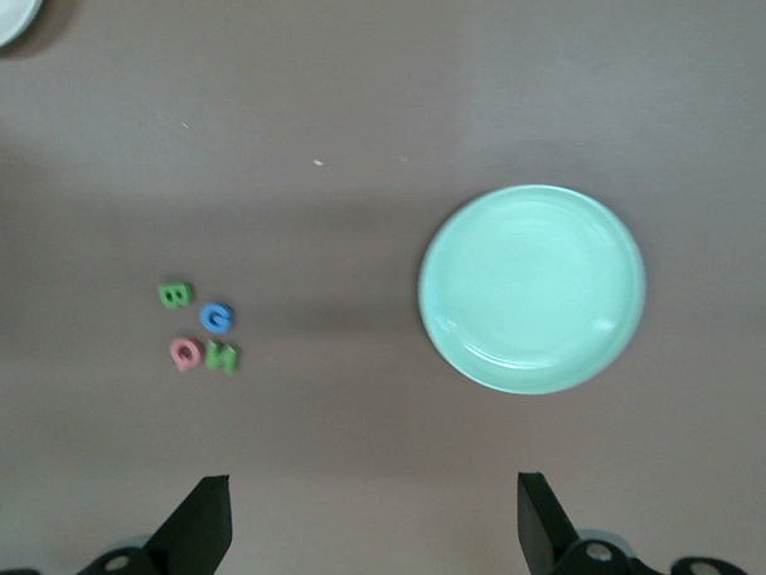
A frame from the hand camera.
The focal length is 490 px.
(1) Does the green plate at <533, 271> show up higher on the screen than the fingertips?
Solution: Yes.
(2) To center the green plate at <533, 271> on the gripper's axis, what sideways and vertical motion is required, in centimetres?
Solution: Go 13.4 centimetres right and 5.6 centimetres up.
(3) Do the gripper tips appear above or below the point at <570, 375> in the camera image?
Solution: The gripper tips appear below the point at <570, 375> in the camera image.
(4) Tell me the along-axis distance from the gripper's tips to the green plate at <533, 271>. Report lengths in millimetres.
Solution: Approximately 303 millimetres.
